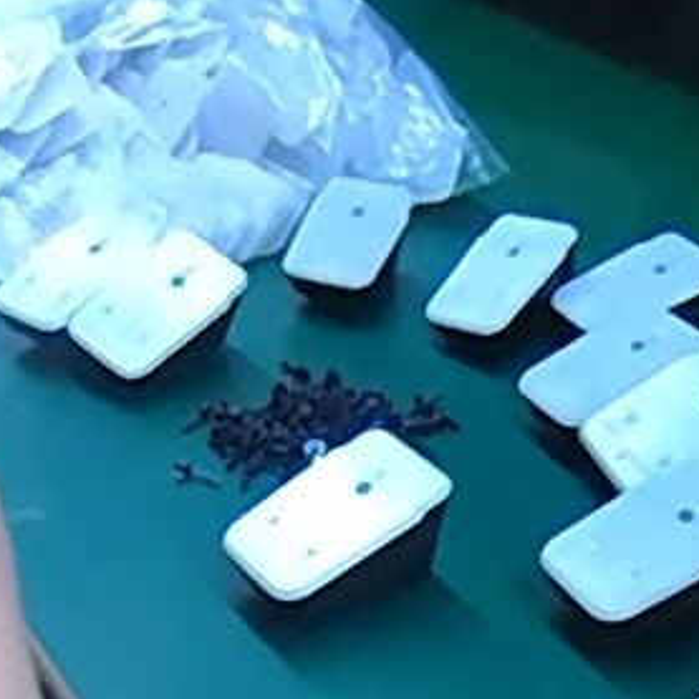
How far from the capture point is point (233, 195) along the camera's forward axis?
2.262 ft

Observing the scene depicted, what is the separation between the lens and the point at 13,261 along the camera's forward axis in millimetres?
625

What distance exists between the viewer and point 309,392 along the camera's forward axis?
57.5 cm

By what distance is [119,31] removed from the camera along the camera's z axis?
680 mm

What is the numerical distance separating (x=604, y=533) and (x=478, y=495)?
0.268ft

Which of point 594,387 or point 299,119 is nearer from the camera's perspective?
point 594,387

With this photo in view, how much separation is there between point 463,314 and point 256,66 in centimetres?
19.1

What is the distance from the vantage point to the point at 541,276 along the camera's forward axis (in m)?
0.619

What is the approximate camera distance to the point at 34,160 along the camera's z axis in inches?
26.31

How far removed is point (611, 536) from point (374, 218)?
24.3 cm

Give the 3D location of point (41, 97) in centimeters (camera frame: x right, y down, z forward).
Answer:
(-14.9, -12.2, 69.3)

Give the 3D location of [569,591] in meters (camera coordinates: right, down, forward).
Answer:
(0.070, 0.078, 0.450)

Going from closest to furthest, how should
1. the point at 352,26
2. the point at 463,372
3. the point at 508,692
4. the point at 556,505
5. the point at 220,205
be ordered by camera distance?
1. the point at 508,692
2. the point at 556,505
3. the point at 463,372
4. the point at 220,205
5. the point at 352,26

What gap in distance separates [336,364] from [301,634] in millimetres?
166

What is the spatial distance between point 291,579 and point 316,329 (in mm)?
208

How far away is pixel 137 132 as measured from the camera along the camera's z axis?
707 millimetres

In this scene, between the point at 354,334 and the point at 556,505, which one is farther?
the point at 354,334

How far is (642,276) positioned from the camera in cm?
61.7

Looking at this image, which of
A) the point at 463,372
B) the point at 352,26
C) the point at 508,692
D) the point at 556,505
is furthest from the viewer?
the point at 352,26

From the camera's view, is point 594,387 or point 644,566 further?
point 594,387

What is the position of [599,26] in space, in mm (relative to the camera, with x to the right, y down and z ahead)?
(239, -307, 1368)

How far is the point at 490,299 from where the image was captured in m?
0.610

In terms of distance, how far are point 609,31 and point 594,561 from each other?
994 mm
